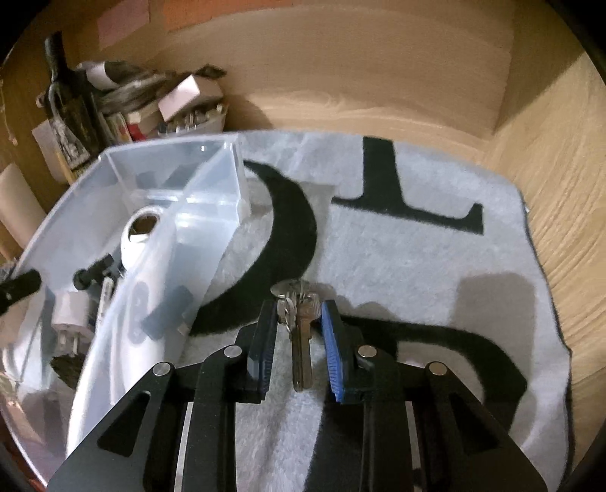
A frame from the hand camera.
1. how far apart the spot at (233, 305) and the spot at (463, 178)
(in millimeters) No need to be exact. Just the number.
285
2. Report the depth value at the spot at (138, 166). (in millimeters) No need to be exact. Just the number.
179
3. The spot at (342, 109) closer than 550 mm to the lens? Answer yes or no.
yes
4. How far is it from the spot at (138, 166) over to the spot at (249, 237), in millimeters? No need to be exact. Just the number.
138
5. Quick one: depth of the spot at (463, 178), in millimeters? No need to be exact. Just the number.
223
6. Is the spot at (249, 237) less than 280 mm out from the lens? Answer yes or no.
yes
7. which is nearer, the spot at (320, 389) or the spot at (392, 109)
spot at (320, 389)
